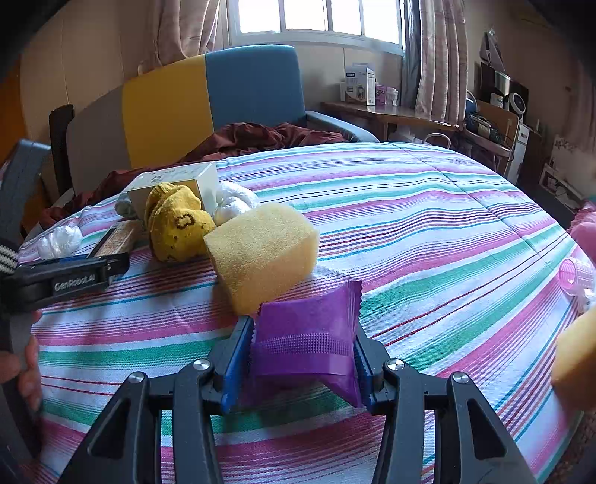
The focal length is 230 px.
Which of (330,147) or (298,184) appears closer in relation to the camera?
(298,184)

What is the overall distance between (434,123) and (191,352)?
1.086 metres

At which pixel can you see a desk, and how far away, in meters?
[391, 112], 0.734 meters

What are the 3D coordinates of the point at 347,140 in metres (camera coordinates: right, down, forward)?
(0.138, -0.326, 0.550)

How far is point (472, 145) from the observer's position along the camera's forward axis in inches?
40.67

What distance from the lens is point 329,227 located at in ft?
0.653

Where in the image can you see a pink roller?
(577,276)

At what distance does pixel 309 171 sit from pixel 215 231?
20.1cm

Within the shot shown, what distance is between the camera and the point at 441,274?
14.6 centimetres

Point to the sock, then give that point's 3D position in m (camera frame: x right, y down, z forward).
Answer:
(175, 223), at (-0.087, -0.027, 0.147)

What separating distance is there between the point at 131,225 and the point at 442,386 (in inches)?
11.21

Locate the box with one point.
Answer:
(179,182)

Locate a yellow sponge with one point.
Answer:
(263, 253)

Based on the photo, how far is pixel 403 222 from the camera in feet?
0.656

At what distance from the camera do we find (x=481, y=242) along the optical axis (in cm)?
17.4

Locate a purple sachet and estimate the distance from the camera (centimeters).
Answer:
[309, 335], 8.4 centimeters

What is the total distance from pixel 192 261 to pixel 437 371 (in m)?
0.188

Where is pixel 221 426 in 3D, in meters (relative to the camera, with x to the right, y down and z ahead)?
(-0.035, 0.079, 0.083)

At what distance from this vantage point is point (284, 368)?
0.079 m

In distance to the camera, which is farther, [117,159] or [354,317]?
[117,159]

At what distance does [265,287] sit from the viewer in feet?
0.439

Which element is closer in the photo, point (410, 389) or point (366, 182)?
point (410, 389)

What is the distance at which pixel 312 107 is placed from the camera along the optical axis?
3.407ft
